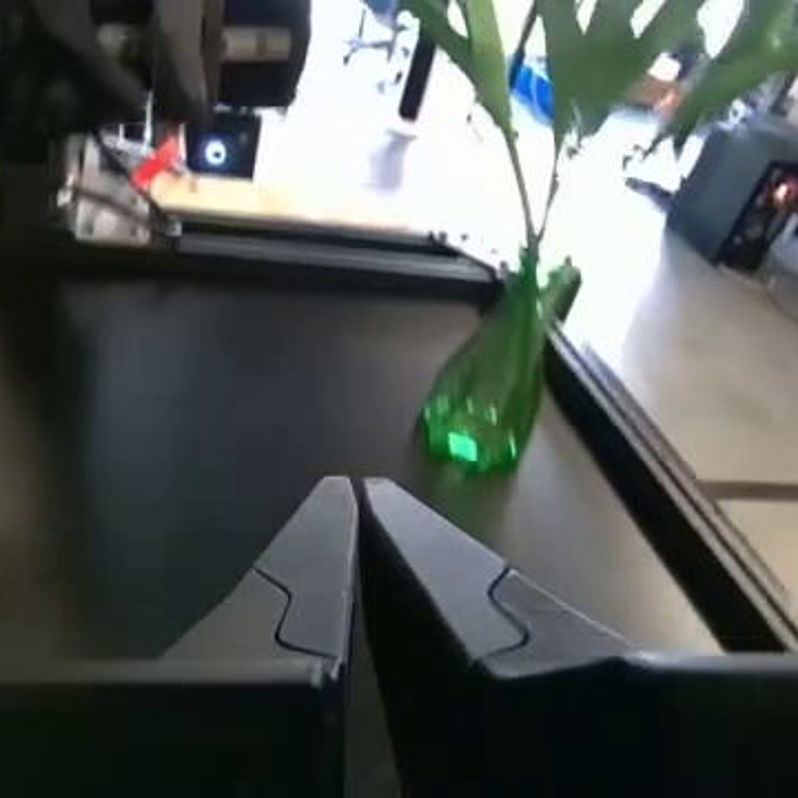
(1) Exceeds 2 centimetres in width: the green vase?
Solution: Yes
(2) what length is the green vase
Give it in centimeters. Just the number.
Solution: 11.8
